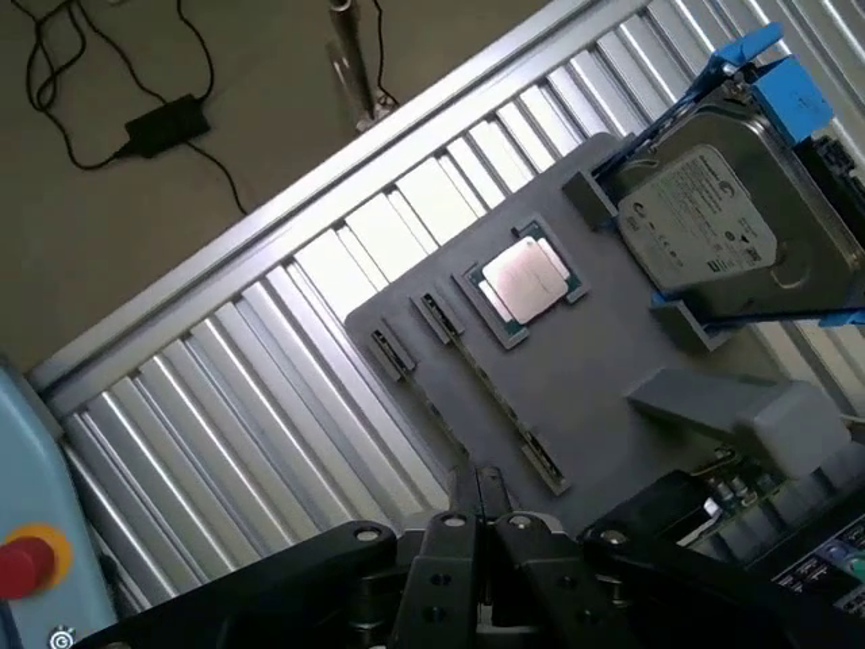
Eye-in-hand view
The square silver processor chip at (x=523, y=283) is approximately 0.050 m in width.
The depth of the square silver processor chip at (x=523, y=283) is 0.318 m.
